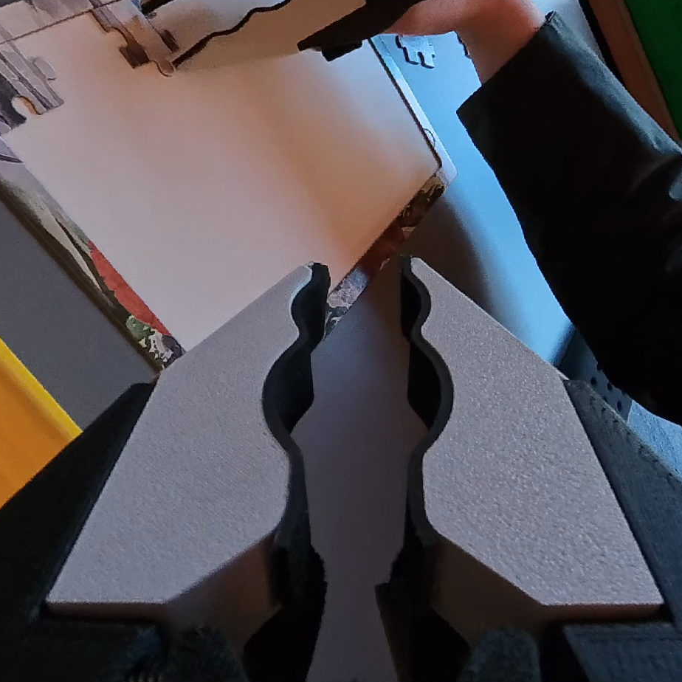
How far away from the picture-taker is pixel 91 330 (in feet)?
0.863

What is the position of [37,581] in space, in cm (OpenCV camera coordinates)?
(-3.4, 2.7, 6.9)

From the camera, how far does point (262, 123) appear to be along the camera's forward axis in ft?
1.142

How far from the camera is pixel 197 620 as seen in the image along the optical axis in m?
0.067

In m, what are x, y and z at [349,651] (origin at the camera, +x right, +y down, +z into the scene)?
(0.006, 0.165, 0.324)

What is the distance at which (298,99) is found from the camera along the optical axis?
0.371 m

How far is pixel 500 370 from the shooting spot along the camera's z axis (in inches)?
3.80

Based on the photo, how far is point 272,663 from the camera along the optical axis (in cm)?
28.5

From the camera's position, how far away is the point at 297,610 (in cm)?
30.0

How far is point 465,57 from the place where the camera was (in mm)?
524

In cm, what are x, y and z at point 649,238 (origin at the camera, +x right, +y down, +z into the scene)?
(22.2, -7.5, 41.3)

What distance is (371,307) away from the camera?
1.256 feet
